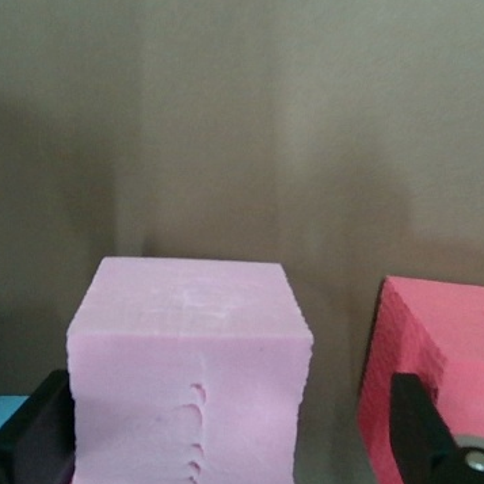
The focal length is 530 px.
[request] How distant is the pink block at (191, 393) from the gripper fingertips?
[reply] 3.8 centimetres
